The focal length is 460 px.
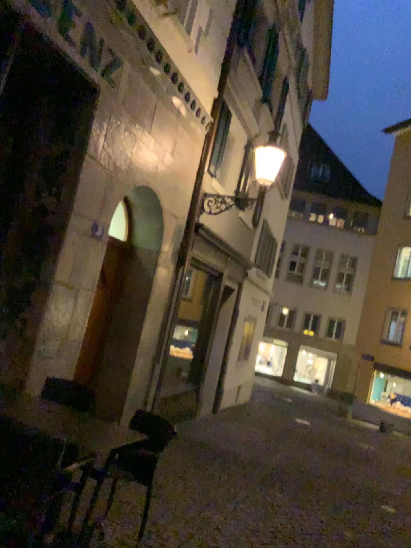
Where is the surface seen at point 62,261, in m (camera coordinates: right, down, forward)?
(-1.32, -0.06, 4.24)

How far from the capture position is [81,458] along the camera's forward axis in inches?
111

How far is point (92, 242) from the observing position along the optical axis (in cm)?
465

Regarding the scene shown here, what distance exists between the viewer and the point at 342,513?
14.4ft

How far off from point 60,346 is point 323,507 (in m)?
3.01

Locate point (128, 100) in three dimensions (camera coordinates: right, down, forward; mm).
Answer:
(-805, -1765, 4824)

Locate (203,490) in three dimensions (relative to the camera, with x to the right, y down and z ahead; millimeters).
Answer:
(-14, 2180, 4492)

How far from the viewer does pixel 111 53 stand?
174 inches

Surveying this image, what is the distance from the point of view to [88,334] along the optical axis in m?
4.85

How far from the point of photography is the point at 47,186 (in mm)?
4285

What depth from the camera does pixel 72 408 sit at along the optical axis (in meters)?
3.68

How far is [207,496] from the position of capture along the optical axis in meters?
4.30

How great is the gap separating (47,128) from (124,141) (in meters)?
0.82

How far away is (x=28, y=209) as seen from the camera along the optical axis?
14.1ft
